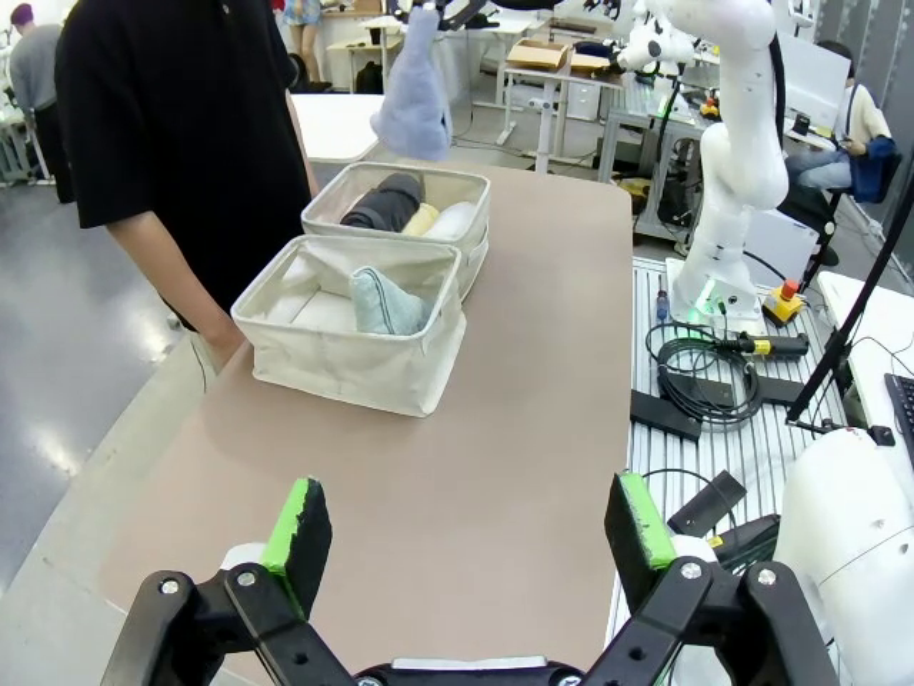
Do you think the box at <309, 277> is too wide for the gripper fingers if they open to 0.5 m?
A) Yes
B) No
B
which way should the box at <309, 277> move sideways to be horizontally centered in the image? choose one please.
A) left
B) right
B
